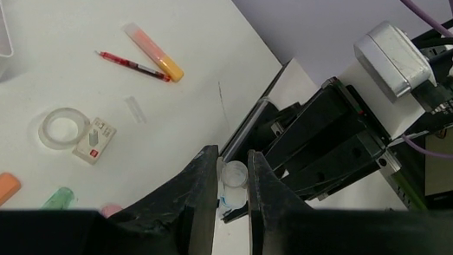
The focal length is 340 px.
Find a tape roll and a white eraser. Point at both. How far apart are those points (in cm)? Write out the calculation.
Tape roll: at (69, 114), depth ≈ 42.3 cm
White eraser: at (88, 149), depth ≈ 42.1 cm
Offset in the image plane ≈ 5.1 cm
Depth offset = 42.3 - 42.1 = 0.2 cm
Total distance = sqrt(offset in the image plane^2 + depth offset^2) = sqrt(5.1^2 + 0.2^2) = 5.1 cm
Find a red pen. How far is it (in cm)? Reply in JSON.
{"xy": [106, 55], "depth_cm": 50.0}
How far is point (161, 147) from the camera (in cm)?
51.2
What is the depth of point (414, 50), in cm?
19.0
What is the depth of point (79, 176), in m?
0.417
